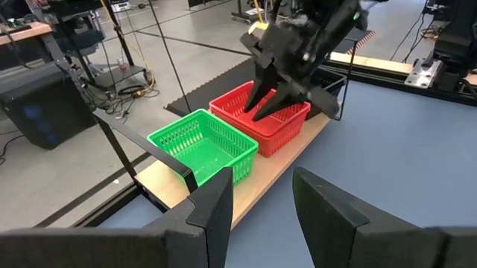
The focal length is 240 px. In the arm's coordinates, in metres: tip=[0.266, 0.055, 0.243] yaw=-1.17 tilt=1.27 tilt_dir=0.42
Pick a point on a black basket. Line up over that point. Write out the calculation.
Black basket: pixel (330, 80)
Spot straight below the gripper: below the picture
Offset right in the picture ≈ 0.162 m
Offset up in the picture ≈ 0.384 m
Picture right, in the arm's axes = (cos(yaw), sin(yaw)) = (cos(-1.17), sin(-1.17)) = (0.390, -0.921)
Picture up, in the arm's axes = (-sin(yaw), cos(yaw)) = (0.921, 0.390)
Move = offset right · picture right + offset up · picture up = 0.162 · (0.390, -0.921) + 0.384 · (0.921, 0.390) = (0.417, 0.001) m
New position = tip + move = (0.266, 0.055) + (0.417, 0.001) = (0.683, 0.056) m
Distance to move = √(0.417² + 0.001²) = 0.417 m
Lined up to begin with (within 0.02 m)? 0.417 ≥ 0.02, so no
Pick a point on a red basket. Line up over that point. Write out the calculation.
Red basket: pixel (277, 129)
Spot straight below the gripper: below the picture
Offset right in the picture ≈ 0.036 m
Offset up in the picture ≈ 0.229 m
Picture right, in the arm's axes = (cos(yaw), sin(yaw)) = (cos(-1.17), sin(-1.17)) = (0.390, -0.921)
Picture up, in the arm's axes = (-sin(yaw), cos(yaw)) = (0.921, 0.390)
Move = offset right · picture right + offset up · picture up = 0.036 · (0.390, -0.921) + 0.229 · (0.921, 0.390) = (0.225, 0.056) m
New position = tip + move = (0.266, 0.055) + (0.225, 0.056) = (0.491, 0.111) m
Distance to move = √(0.225² + 0.056²) = 0.232 m
Lined up to begin with (within 0.02 m)? 0.232 ≥ 0.02, so no
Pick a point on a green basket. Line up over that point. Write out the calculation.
Green basket: pixel (203, 141)
Spot straight below the gripper: below the picture
Offset right in the picture ≈ -0.094 m
Offset up in the picture ≈ 0.271 m
Picture right, in the arm's axes = (cos(yaw), sin(yaw)) = (cos(-1.17), sin(-1.17)) = (0.390, -0.921)
Picture up, in the arm's axes = (-sin(yaw), cos(yaw)) = (0.921, 0.390)
Move = offset right · picture right + offset up · picture up = -0.094 · (0.390, -0.921) + 0.271 · (0.921, 0.390) = (0.213, 0.192) m
New position = tip + move = (0.266, 0.055) + (0.213, 0.192) = (0.479, 0.247) m
Distance to move = √(0.213² + 0.192²) = 0.287 m
Lined up to begin with (within 0.02 m)? 0.287 ≥ 0.02, so no
